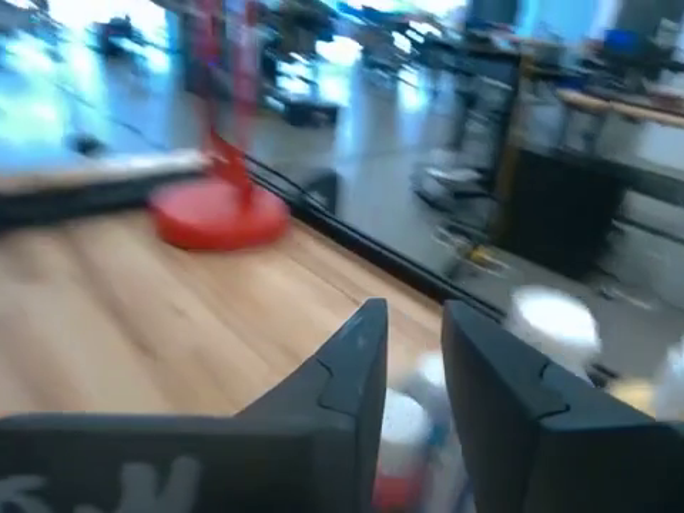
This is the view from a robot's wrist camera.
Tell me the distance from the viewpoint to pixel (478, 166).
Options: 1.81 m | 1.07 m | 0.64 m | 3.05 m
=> 3.05 m
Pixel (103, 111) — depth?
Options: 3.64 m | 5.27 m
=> 3.64 m
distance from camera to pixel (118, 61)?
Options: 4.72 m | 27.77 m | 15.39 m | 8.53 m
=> 4.72 m
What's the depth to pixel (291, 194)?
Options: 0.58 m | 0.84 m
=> 0.58 m
